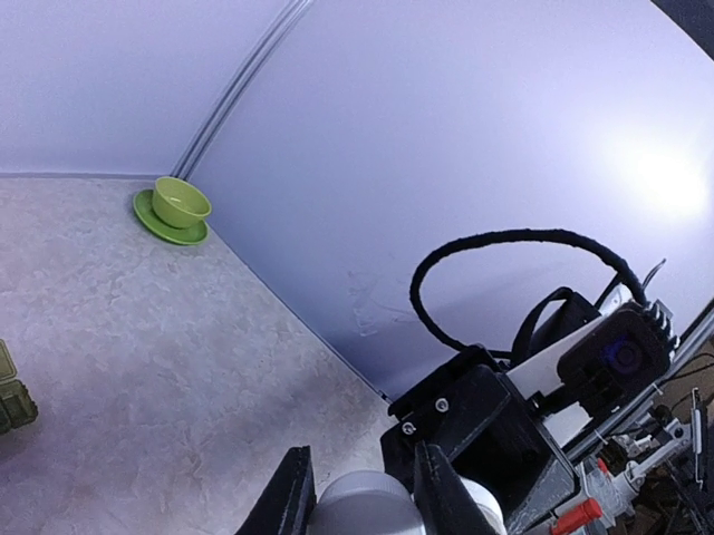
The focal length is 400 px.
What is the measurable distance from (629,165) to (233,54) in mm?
780

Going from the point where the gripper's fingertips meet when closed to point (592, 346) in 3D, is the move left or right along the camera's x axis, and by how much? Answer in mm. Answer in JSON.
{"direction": "right", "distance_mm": 97}

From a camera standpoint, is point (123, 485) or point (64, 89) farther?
point (64, 89)

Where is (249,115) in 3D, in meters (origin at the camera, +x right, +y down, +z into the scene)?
(-0.232, -0.324, 0.774)

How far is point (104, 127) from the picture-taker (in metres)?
0.556

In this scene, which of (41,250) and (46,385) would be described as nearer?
(46,385)

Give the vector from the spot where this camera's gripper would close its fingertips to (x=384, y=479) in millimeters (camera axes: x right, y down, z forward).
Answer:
(5, 2, -5)

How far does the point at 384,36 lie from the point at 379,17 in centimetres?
4.6

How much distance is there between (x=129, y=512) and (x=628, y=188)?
0.820 metres

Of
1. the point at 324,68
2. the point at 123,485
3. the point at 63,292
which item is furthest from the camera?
the point at 324,68

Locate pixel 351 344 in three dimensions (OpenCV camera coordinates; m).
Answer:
(-0.013, 0.153, 0.773)

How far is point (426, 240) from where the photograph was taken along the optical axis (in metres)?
0.701

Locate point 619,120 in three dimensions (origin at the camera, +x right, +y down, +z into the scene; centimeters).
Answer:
(46.2, -26.0, 55.8)

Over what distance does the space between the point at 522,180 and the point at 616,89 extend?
10.08 inches

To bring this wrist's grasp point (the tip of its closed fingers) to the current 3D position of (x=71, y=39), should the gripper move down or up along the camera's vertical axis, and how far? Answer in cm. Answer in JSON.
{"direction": "up", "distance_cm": 37.2}

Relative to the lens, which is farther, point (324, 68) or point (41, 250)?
point (324, 68)

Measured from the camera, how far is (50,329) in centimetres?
32.5

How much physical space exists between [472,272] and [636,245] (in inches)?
12.32

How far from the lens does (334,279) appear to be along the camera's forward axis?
76.6 centimetres

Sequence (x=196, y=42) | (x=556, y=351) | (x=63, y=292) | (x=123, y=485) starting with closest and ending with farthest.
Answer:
(x=556, y=351), (x=123, y=485), (x=63, y=292), (x=196, y=42)

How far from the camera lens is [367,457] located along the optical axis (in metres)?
0.519

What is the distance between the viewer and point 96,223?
50.0 centimetres

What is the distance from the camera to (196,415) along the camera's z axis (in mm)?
391

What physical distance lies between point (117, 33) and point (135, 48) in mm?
49

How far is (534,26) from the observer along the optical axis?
576mm

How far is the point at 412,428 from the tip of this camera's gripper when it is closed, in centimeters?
8.3

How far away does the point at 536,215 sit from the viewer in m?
0.634
